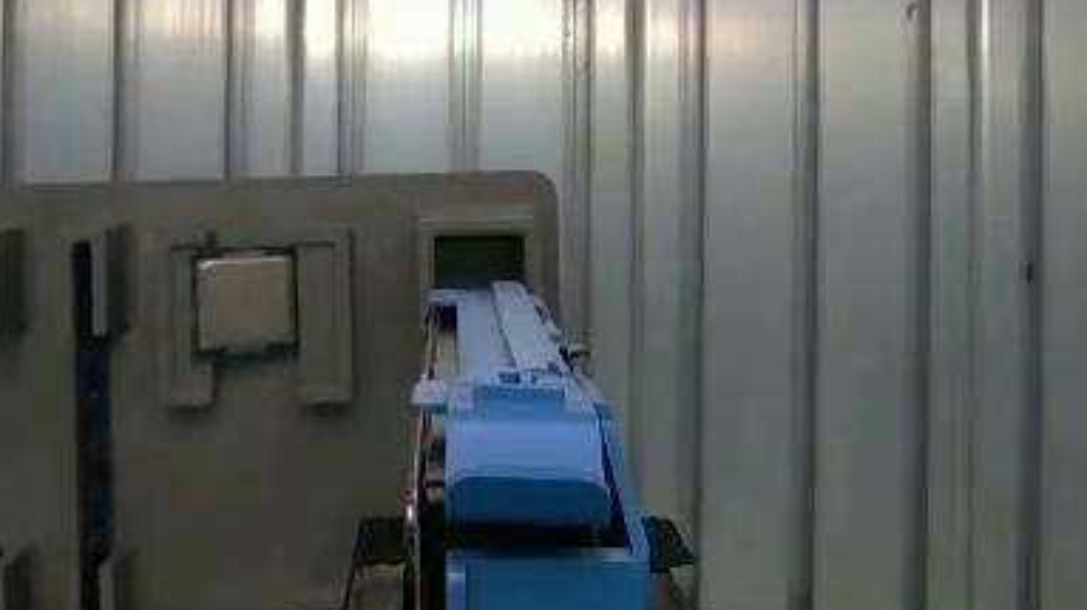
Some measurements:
3 inches: is the small square silver chip located at (239, 299) wider than that? Reply YES or NO.
Answer:
NO
Pick the farther one: the disk located at (529, 566) or the small square silver chip located at (239, 299).
Answer:
the small square silver chip
What is the direct line distance between the disk located at (529, 566) and the flat grey plastic fixture plate located at (49, 438) (inches)? Say it as you would aloud.
Answer:
twelve inches
